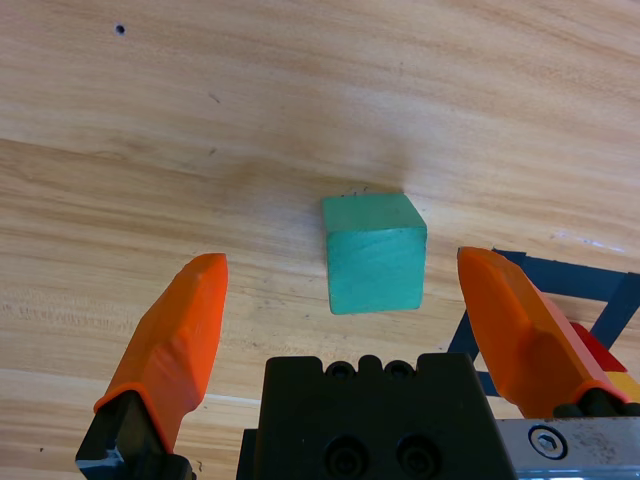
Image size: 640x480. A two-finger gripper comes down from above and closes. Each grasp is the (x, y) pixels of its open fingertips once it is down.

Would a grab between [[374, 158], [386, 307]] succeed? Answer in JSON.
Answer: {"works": true}

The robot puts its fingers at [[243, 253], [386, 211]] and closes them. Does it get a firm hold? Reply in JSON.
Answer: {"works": false, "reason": "finger_hits_object"}

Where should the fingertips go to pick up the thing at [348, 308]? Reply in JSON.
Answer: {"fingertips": [[301, 244], [430, 237]]}

